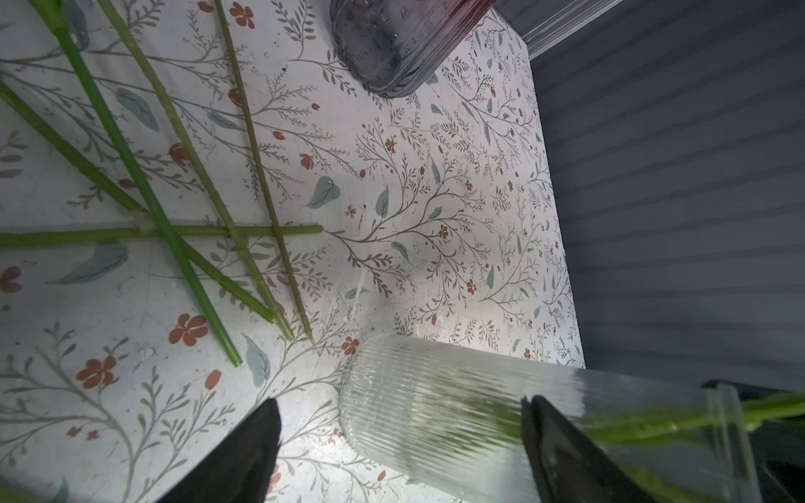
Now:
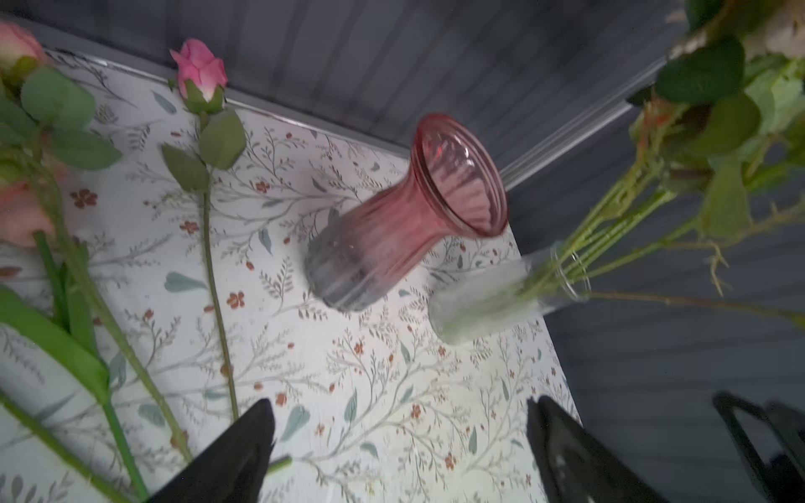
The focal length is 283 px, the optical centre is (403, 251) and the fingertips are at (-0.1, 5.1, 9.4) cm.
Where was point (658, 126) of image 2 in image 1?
out of view
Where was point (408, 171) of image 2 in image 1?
out of view
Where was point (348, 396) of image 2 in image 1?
[379, 189]
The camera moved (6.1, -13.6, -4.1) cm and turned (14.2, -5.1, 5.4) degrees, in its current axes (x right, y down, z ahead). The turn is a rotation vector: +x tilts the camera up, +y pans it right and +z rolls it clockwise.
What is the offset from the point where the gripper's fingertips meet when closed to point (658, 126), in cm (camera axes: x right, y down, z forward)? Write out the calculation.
Match in image 1: out of view, so can't triangulate
Estimated depth ≈ 17.8 cm
Right of the camera ≈ 16.2 cm
Down from the camera ≈ -7.4 cm
From the fingertips = (right, down, depth) − fingertips = (16.2, -7.4, 17.8) − (-0.1, 5.1, 9.4) = (16.3, -12.5, 8.4) cm
Is that point where the fingertips would close? no
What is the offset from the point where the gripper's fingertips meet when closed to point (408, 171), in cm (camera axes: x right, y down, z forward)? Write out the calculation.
Match in image 1: out of view, so can't triangulate
Estimated depth ≈ 21.0 cm
Right of the camera ≈ 0.4 cm
Down from the camera ≈ -5.6 cm
From the fingertips = (right, down, depth) − fingertips = (0.4, -5.6, 21.0) − (-0.1, 5.1, 9.4) = (0.5, -10.7, 11.6) cm
Is that point where the fingertips would close? no
